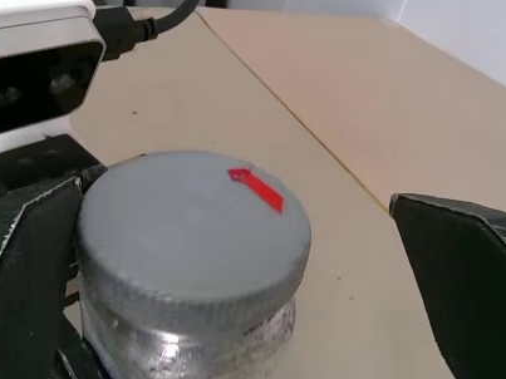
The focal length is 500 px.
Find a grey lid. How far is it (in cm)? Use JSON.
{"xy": [195, 222], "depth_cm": 9.6}
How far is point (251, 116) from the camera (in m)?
0.498
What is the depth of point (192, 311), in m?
0.082
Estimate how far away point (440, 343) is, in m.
0.085
